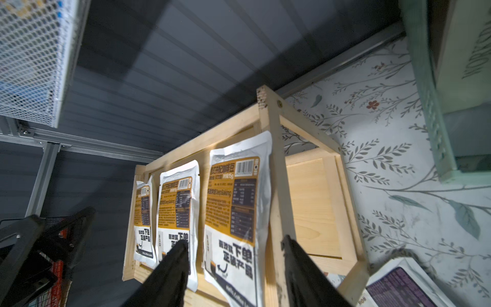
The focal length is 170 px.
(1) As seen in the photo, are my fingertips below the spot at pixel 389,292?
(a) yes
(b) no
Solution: b
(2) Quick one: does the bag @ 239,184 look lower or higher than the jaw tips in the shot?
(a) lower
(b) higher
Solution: b
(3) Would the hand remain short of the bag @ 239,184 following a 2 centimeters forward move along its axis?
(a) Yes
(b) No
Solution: a
